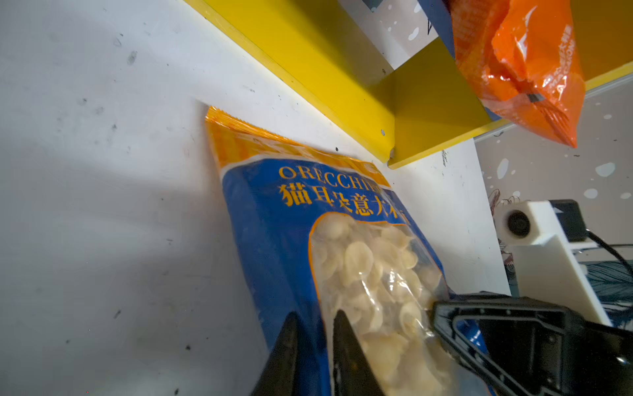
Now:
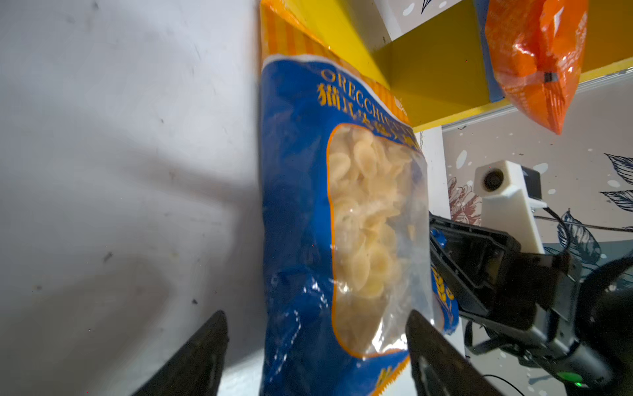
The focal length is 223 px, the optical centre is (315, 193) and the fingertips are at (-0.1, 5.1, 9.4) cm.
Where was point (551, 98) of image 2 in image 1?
[549, 114]
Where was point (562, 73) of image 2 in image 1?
[548, 91]
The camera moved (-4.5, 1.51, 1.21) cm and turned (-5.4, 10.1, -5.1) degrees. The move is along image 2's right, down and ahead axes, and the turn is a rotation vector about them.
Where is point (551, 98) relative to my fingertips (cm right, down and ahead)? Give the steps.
Match in image 1: (549, 114)
Lens distortion: small
Corrected for the turn = (549, 114) rotated by (5.4, -10.1, 5.1) degrees = (490, 121)
Shift in x = 490 - 551 = -61 px
Pixels from centre = 490 - 315 = 175 px
Depth = (focal length * move right - pixels from centre * move ahead) / shift = (223 * (-4.5) - 175 * 1.21) / (-61) = (-1003.5 - 211.75) / (-61) = -1215.25 / (-61) = 19.9 cm
Right of the camera: about 21.2 cm
Down from the camera: about -7.8 cm
Offset = (right, down, depth) - fingertips = (21.2, -7.8, 19.9) - (-0.1, 5.1, 9.4) = (21.3, -12.9, 10.5) cm
Between the fingers? no
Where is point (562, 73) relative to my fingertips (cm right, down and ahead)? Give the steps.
Match in image 1: (548, 91)
Lens distortion: small
Corrected for the turn = (548, 91) rotated by (5.4, -10.1, 5.1) degrees = (493, 100)
Shift in x = 493 - 562 = -69 px
Pixels from centre = 493 - 315 = 178 px
Depth = (focal length * move right - pixels from centre * move ahead) / shift = (223 * (-4.5) - 178 * 1.21) / (-69) = (-1003.5 - 215.38) / (-69) = -1218.88 / (-69) = 17.7 cm
Right of the camera: about 19.7 cm
Down from the camera: about -8.9 cm
Offset = (right, down, depth) - fingertips = (19.7, -8.9, 17.7) - (-0.1, 5.1, 9.4) = (19.8, -14.0, 8.3) cm
Between the fingers? no
